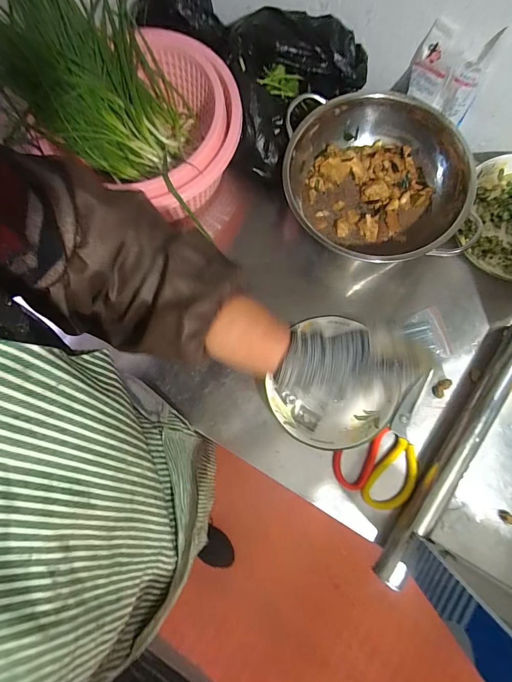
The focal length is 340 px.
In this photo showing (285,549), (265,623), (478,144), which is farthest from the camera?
(285,549)

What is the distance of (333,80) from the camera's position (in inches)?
19.70

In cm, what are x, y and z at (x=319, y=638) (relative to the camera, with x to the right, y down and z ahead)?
(19.4, 91.1, 105.2)

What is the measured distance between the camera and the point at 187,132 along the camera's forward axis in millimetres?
542

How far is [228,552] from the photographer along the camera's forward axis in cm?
111.7

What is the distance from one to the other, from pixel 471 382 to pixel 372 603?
96.2 cm

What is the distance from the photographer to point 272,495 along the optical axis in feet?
4.272

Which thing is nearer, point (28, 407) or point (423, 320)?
point (28, 407)

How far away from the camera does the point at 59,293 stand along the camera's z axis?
0.268 m

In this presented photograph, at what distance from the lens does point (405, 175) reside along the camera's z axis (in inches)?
21.06

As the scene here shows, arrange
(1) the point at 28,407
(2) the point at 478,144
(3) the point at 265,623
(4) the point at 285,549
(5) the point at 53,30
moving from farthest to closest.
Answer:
1. (4) the point at 285,549
2. (3) the point at 265,623
3. (2) the point at 478,144
4. (5) the point at 53,30
5. (1) the point at 28,407

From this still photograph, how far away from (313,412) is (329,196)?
13.21 inches

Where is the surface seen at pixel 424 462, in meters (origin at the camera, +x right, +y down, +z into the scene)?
(0.229, 0.165, 0.466)

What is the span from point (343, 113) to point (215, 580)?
4.430 ft

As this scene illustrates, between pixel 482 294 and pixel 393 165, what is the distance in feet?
0.789

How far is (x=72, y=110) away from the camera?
1.499 ft

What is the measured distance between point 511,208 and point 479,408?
307 mm

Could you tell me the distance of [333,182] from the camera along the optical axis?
1.777 ft

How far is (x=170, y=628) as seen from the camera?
3.565ft

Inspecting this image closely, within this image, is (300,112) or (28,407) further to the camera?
(300,112)

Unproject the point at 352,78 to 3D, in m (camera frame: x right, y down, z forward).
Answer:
(0.139, -0.381, 0.499)

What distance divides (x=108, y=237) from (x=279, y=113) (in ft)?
1.186
